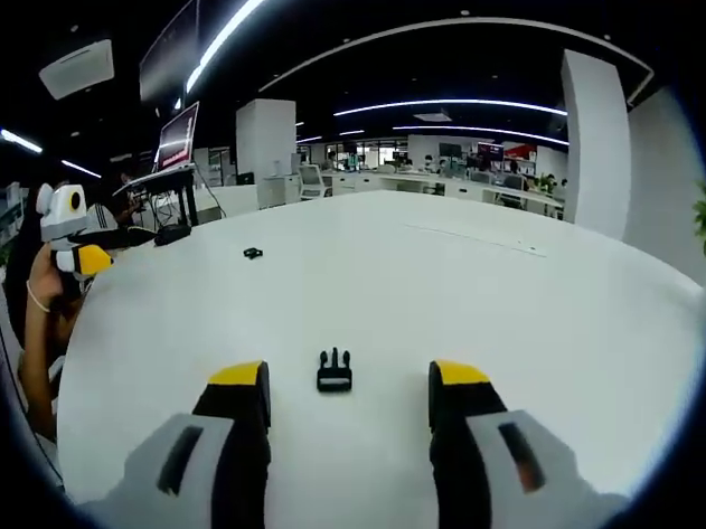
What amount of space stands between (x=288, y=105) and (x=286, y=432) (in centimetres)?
566.5

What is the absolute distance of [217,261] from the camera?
303 millimetres

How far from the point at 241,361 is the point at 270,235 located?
1.028 ft

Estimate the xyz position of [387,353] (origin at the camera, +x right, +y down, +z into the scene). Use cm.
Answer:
(2.3, 6.0, 14.8)

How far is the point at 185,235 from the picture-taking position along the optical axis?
0.444 metres

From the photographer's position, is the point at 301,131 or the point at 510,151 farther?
the point at 301,131

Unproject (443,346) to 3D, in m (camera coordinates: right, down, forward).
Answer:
(0.064, 0.058, 0.151)

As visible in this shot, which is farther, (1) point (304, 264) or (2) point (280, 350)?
(1) point (304, 264)

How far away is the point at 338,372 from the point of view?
0.413 ft

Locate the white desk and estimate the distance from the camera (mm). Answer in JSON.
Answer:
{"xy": [464, 287], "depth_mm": 227}

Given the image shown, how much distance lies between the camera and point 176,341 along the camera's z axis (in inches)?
5.65

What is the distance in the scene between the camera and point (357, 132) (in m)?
5.363

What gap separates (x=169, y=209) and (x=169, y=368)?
201.0 cm

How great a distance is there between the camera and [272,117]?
4.097m

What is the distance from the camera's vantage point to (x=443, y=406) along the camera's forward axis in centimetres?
7.2

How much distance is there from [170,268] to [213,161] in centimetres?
591.3

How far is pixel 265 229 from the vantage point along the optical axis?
455 mm

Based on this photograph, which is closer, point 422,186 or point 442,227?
point 442,227
